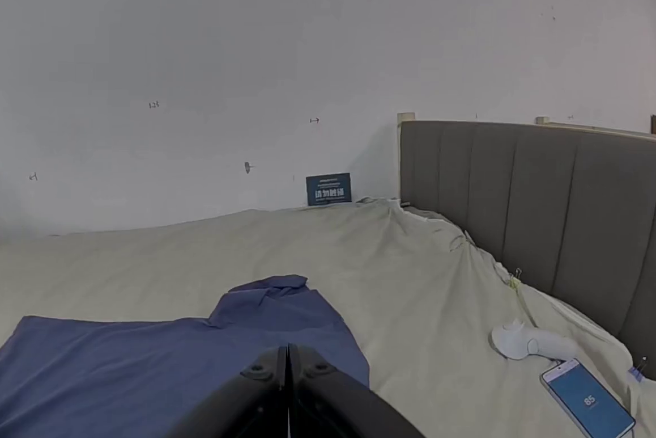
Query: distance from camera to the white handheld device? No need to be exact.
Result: About 14in
